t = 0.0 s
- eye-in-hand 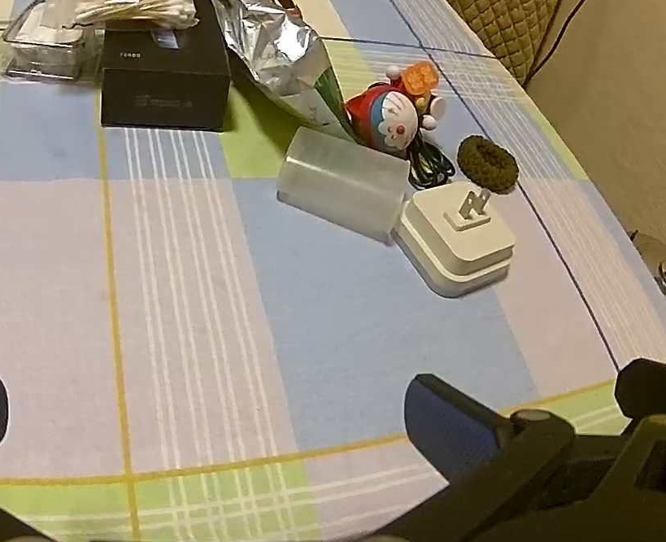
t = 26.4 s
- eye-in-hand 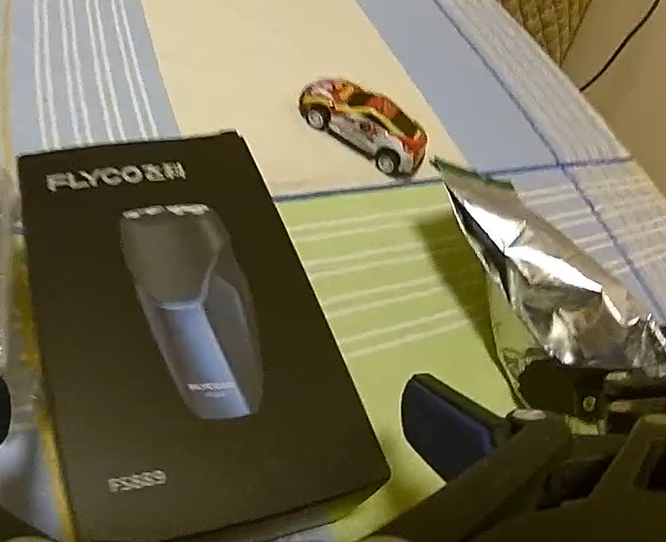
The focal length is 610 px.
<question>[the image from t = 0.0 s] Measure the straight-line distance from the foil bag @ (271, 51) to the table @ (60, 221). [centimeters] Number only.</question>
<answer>17.8</answer>
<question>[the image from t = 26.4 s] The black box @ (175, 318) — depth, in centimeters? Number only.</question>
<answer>15.5</answer>
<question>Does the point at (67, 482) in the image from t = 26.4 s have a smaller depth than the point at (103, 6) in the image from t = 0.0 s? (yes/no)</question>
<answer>yes</answer>
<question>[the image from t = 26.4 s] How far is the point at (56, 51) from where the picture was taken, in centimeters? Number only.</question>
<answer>26.0</answer>
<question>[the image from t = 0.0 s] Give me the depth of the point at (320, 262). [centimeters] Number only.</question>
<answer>34.1</answer>
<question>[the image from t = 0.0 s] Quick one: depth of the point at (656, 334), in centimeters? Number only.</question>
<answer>39.7</answer>
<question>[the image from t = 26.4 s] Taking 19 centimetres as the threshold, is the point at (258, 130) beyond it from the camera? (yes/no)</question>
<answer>yes</answer>
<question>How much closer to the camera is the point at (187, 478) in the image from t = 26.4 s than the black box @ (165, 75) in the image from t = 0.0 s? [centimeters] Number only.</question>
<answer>20.8</answer>
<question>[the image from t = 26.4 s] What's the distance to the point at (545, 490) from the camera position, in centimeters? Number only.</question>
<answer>8.7</answer>
